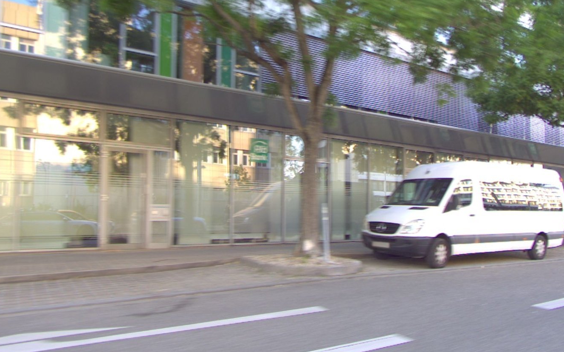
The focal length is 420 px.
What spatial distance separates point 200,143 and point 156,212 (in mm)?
2430

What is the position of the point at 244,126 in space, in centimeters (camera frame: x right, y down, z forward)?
(-119, -149, 1325)

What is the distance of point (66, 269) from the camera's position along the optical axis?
24.5ft

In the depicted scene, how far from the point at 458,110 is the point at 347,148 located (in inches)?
237

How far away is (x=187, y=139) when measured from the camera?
1220 cm

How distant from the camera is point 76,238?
1121 centimetres

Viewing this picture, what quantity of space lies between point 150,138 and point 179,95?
172 centimetres

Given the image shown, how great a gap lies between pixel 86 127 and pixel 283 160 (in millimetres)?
6128

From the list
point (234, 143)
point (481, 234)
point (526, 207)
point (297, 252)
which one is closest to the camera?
point (297, 252)

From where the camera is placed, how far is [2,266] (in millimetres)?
7520

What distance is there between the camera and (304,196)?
9.00 metres

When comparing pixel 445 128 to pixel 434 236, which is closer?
pixel 434 236

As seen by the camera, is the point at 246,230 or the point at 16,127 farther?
the point at 246,230

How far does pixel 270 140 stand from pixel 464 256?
666 centimetres

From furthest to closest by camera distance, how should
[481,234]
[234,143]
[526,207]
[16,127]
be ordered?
[234,143] > [526,207] > [481,234] > [16,127]

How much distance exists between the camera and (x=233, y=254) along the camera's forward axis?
365 inches

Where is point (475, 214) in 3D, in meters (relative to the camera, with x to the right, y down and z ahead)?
(4.84, 0.93, 10.61)

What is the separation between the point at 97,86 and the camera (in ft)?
32.2

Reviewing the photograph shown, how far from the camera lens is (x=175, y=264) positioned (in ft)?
27.8

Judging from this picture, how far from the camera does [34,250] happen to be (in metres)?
9.59

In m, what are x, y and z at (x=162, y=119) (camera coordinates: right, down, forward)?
(-3.38, -1.52, 11.81)

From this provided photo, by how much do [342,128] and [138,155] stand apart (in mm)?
6824

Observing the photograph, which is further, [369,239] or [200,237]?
[200,237]
